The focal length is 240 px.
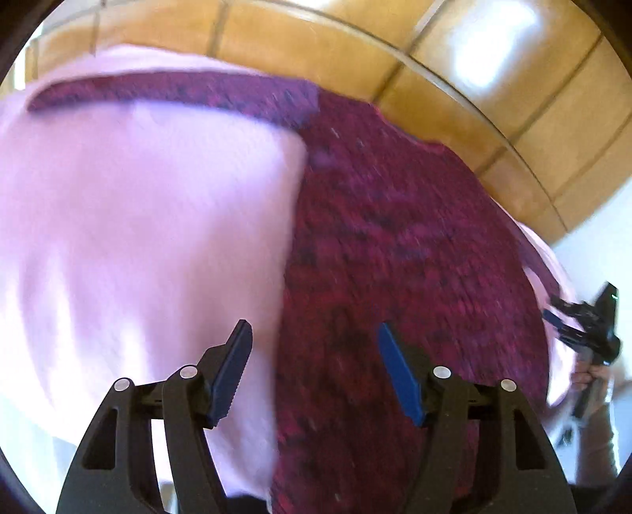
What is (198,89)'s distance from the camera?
0.203 metres

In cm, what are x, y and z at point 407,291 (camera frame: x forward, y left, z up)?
(16.2, -6.5, -1.9)

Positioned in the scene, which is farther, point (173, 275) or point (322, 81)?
point (322, 81)

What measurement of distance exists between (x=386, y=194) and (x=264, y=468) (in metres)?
0.228

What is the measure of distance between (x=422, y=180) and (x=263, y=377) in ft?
0.889

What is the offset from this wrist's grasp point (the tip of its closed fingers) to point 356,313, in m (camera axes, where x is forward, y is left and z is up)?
(0.008, -0.024, 0.006)

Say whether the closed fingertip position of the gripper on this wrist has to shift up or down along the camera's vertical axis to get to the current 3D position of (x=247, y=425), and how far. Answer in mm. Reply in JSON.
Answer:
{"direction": "down", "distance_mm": 41}

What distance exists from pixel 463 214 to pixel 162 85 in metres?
0.413

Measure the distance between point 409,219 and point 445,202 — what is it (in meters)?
0.098

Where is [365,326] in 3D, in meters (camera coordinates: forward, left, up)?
(0.136, -0.029, -0.035)

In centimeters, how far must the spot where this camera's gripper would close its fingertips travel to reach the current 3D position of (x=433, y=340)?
8.4

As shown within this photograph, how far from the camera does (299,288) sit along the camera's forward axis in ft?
0.454

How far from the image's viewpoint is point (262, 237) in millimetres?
150

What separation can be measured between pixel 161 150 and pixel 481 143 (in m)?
0.722

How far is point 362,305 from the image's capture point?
0.470 ft

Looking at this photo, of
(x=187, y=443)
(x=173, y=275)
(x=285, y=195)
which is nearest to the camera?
(x=187, y=443)

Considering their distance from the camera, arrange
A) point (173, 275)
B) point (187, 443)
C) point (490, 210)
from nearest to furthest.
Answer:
point (187, 443), point (173, 275), point (490, 210)

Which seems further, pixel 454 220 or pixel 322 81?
pixel 322 81

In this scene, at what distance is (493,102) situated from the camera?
38.3cm

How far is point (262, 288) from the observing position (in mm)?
133

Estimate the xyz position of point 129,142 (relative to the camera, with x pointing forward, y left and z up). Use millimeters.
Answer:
(141, 154, 102)

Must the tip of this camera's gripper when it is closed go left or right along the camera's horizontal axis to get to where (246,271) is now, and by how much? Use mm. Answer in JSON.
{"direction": "left", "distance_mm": 38}

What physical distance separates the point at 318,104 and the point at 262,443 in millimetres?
351

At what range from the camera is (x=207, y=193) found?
0.150 meters

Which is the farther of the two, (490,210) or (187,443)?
(490,210)

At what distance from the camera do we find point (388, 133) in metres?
0.307

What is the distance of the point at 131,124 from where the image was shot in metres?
0.148
